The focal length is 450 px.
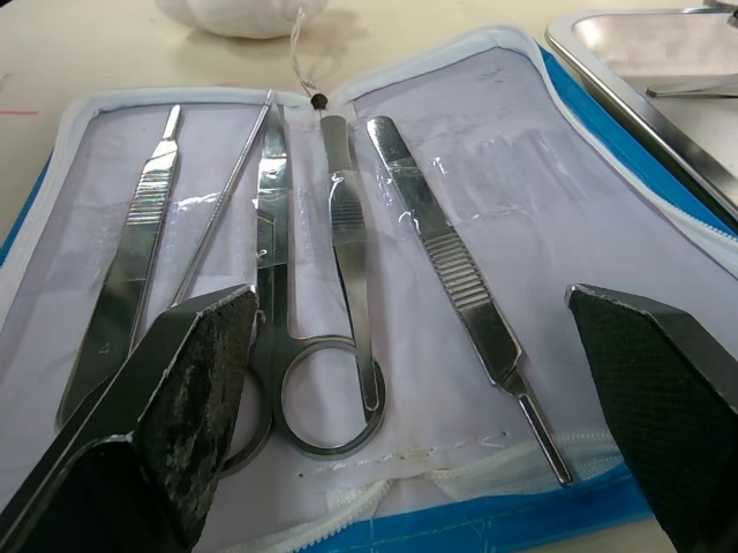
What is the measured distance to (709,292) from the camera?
0.327ft

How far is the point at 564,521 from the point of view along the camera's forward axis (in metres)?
0.07

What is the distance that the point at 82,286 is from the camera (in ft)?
0.36

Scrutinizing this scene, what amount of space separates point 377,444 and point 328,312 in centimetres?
3.2

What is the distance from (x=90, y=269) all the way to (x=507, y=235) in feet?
0.35

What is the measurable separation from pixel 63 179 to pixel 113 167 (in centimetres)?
1.4

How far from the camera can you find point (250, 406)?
93 millimetres

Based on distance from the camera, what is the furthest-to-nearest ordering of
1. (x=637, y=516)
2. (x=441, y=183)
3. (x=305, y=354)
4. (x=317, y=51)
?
(x=317, y=51), (x=441, y=183), (x=305, y=354), (x=637, y=516)

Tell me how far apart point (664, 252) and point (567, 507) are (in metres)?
0.07

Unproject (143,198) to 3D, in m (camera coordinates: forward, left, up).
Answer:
(0.127, 0.064, 0.021)

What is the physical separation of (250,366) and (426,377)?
0.04m

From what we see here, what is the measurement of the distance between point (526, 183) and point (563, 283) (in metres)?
0.04

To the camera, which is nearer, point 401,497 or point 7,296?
point 401,497

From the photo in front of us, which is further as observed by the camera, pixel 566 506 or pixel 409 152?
pixel 409 152

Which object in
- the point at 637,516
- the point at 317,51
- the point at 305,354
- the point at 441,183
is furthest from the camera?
the point at 317,51

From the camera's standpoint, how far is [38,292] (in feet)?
0.35

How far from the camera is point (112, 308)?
0.339 feet

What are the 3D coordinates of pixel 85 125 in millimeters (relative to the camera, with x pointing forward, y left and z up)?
(148, 95, 50)

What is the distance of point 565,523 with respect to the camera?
0.245 feet

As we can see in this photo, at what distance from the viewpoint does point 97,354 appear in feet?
0.31

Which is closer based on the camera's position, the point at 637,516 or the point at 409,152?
the point at 637,516

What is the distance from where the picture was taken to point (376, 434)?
0.09m

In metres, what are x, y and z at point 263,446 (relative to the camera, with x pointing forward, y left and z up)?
(0.088, 0.021, -0.034)
